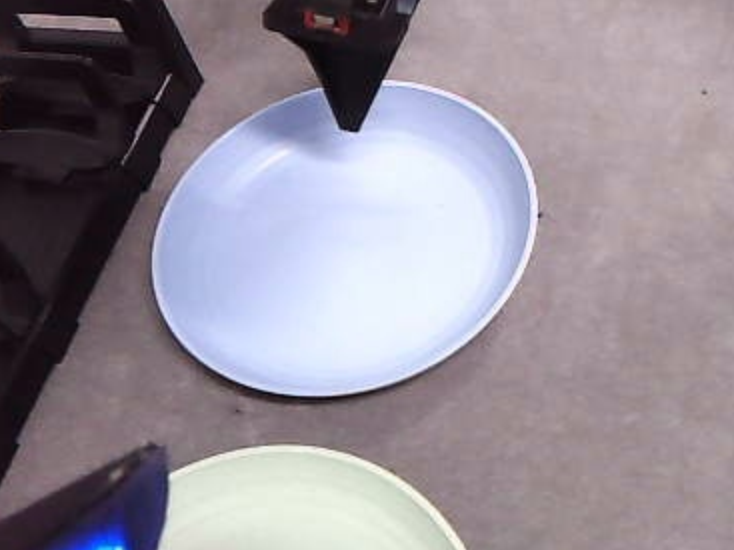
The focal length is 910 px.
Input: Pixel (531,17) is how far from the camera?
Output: 22.0 inches
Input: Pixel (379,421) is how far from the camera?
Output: 16.9 inches
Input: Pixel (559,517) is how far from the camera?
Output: 15.1 inches
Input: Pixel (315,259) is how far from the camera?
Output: 19.2 inches
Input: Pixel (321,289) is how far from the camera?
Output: 18.7 inches
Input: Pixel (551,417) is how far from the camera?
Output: 16.1 inches
